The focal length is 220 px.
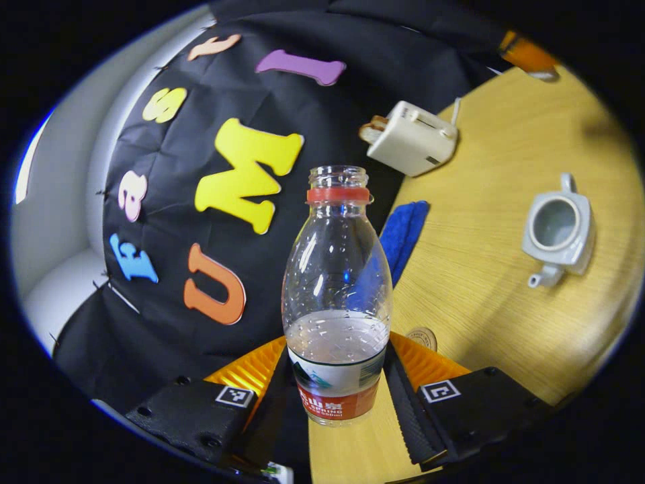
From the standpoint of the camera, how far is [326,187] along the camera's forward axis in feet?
0.321

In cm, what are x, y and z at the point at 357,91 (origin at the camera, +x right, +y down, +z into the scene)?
(9.1, -50.1, 46.5)

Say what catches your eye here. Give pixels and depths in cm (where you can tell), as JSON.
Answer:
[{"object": "uncapped water bottle", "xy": [336, 282]}, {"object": "bench", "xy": [488, 282], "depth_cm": 20.3}]

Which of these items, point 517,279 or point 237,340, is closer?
point 517,279

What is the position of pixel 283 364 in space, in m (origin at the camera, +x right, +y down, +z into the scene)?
(-0.024, 0.079, 0.101)

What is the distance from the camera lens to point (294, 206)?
57.0 cm

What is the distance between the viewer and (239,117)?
51.9 centimetres

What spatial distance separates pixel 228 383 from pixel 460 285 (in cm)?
30.4

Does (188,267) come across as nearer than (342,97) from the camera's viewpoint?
No

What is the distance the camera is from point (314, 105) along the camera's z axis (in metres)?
0.495

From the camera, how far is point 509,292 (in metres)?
0.161

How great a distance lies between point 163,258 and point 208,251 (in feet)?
0.799

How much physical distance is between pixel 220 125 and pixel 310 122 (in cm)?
30.0

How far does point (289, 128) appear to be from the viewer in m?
0.519

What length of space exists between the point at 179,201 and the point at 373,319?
2.476 ft

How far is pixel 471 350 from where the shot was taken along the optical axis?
17.0 centimetres

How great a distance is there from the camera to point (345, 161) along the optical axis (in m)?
0.536

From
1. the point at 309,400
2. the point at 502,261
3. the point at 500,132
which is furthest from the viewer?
the point at 500,132
